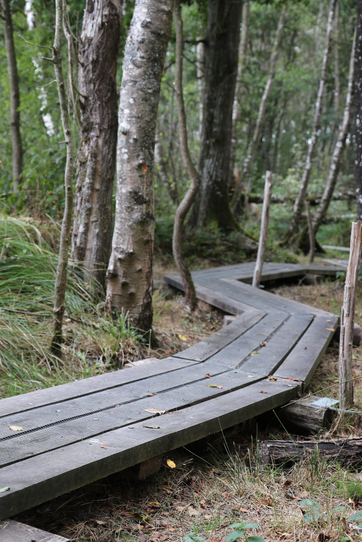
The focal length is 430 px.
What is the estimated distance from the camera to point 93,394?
107 inches

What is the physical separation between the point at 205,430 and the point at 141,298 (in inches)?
72.4

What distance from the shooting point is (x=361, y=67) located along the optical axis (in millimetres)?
6238

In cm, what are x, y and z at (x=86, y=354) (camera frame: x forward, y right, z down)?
(371, -83, 73)

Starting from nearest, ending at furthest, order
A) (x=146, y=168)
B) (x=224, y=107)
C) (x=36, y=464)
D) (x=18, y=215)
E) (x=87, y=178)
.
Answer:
(x=36, y=464) < (x=146, y=168) < (x=87, y=178) < (x=18, y=215) < (x=224, y=107)

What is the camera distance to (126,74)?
3.91 meters

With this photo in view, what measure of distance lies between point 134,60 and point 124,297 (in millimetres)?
2194

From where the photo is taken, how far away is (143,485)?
2.41 meters

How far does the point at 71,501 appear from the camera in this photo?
2162 millimetres

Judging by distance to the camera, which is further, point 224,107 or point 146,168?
point 224,107

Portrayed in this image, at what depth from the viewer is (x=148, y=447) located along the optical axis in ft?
7.01

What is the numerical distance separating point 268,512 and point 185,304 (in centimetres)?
372

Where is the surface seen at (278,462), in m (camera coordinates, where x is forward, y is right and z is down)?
(2.62, 0.60, 1.18)

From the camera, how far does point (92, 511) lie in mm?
2105

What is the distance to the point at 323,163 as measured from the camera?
23.3 m

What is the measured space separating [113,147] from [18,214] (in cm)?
196

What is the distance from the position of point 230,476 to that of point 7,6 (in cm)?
781

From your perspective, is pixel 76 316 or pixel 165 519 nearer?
pixel 165 519

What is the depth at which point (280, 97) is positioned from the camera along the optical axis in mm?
24219

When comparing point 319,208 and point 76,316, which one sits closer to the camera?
point 76,316

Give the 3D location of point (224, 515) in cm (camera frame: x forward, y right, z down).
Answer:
(208, 21, 120)

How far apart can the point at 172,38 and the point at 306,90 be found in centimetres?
1714

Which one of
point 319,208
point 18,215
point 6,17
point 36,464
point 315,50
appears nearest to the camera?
point 36,464
